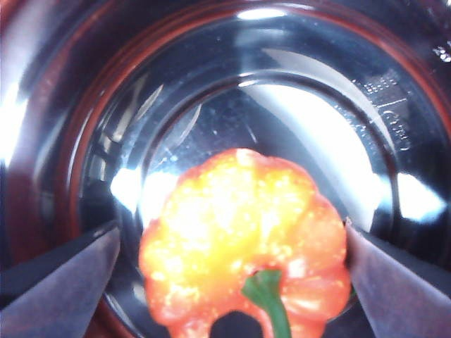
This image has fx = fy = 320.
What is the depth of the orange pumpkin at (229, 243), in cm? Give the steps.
Real span ≈ 6.7 cm
Edges: (141, 243), (345, 243)
Span in the image = 345 - 141 = 204 px
Depth = focal length × real span / span in the image = 320 × 6.7 / 204 = 10.5 cm
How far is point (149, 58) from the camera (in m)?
0.140
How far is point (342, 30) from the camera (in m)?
0.138
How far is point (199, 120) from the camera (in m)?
0.157
